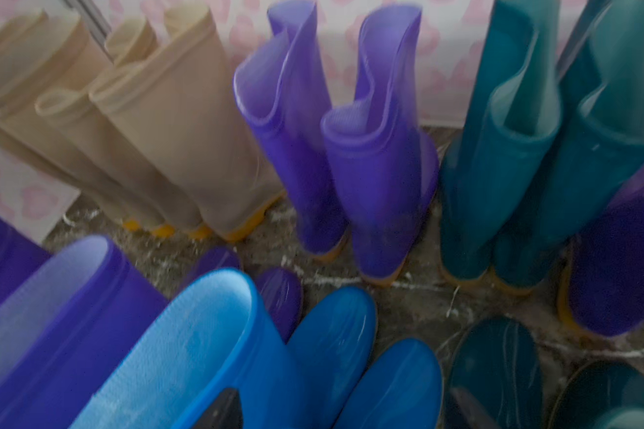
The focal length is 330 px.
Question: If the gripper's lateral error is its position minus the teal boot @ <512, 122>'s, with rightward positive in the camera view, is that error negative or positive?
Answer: negative

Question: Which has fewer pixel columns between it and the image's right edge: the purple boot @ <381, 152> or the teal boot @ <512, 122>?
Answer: the teal boot

